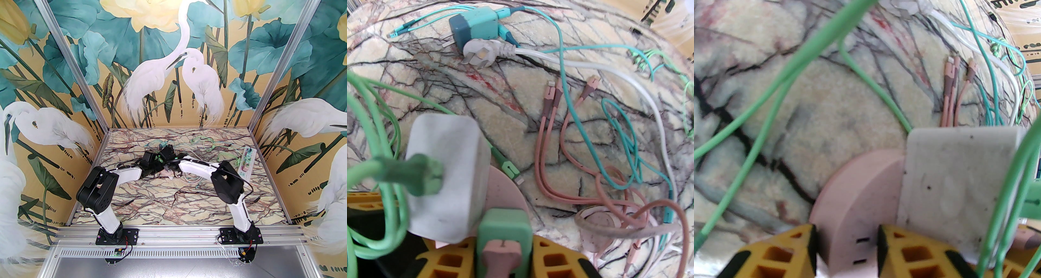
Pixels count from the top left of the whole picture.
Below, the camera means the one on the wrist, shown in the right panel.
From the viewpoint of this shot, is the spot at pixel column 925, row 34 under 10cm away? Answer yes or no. no
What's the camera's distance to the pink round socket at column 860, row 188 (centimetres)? 8.8
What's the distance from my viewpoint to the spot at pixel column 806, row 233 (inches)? 3.1
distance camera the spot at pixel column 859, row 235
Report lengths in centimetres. 8.9
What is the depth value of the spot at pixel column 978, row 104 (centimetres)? 20.9
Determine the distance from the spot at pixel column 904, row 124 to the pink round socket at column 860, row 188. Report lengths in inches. 2.6
